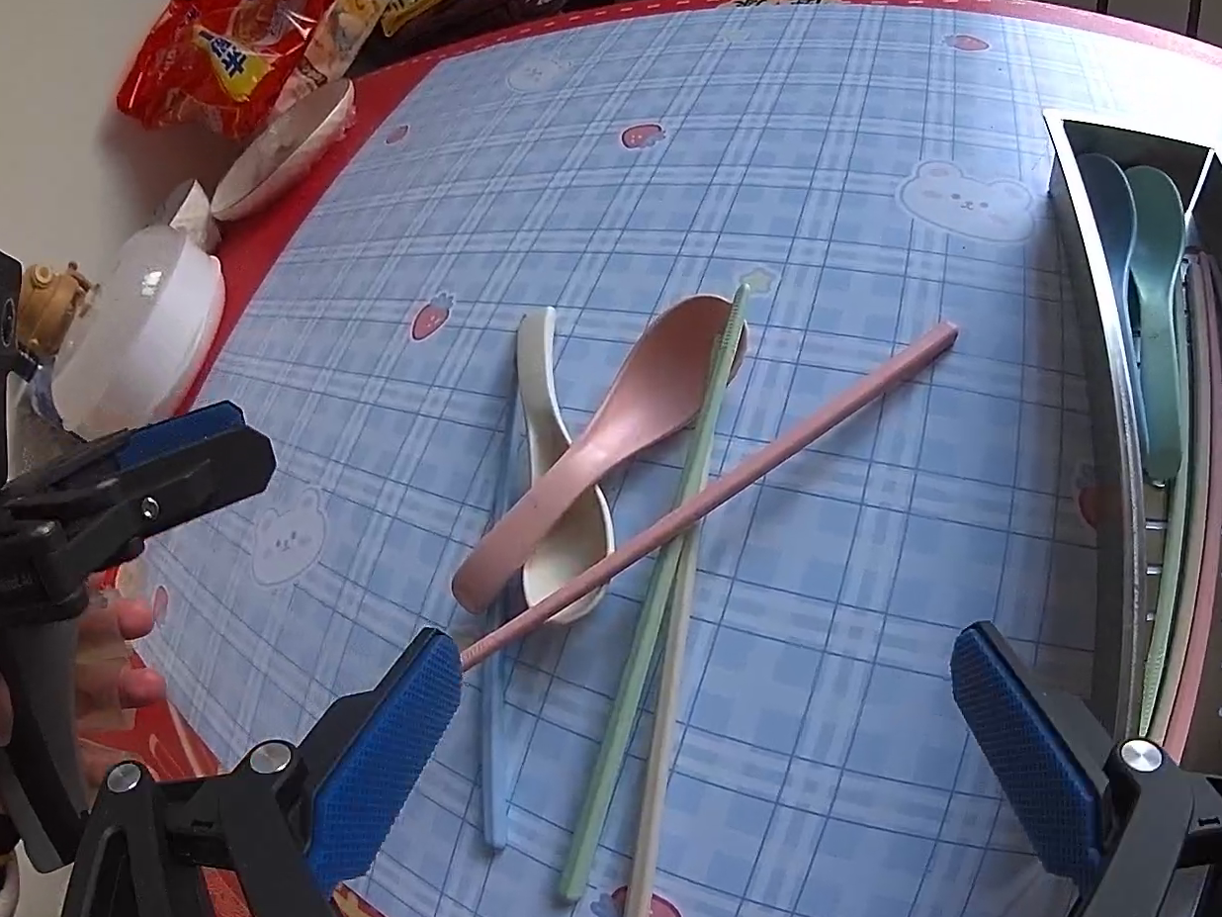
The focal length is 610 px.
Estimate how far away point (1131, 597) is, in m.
0.126
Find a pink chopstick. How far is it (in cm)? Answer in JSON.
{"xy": [933, 339], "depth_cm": 20.9}
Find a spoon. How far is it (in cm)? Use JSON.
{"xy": [658, 389], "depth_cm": 22.1}
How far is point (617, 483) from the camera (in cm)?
22.5
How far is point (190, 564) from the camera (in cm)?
27.7
